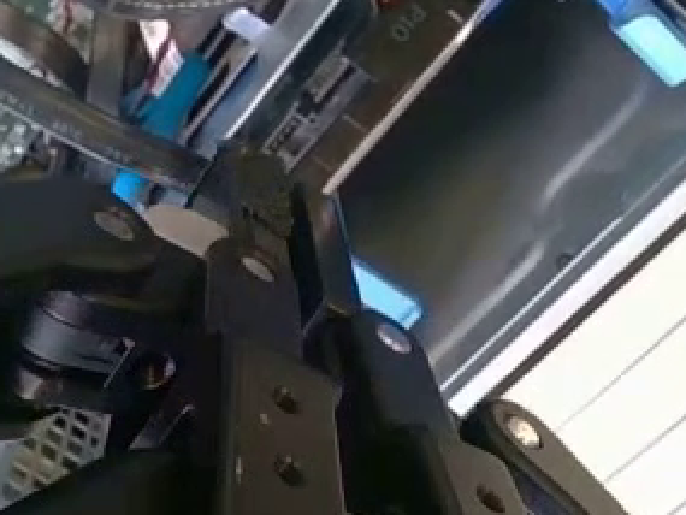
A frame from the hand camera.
[INFO] farther of the spot at pixel (427, 436) and the spot at pixel (355, 128): the spot at pixel (355, 128)
[INFO] which farther the spot at pixel (205, 263) vs the spot at pixel (244, 424): the spot at pixel (205, 263)
[INFO] depth of the spot at pixel (246, 83): 207 millimetres
[INFO] the spot at pixel (49, 309) or the spot at pixel (557, 54) in front: the spot at pixel (49, 309)
[INFO] measured distance the spot at pixel (427, 436) to the spot at pixel (49, 309): 42 millimetres
[INFO] the spot at pixel (355, 128) → the spot at pixel (557, 54) length: 86 millimetres
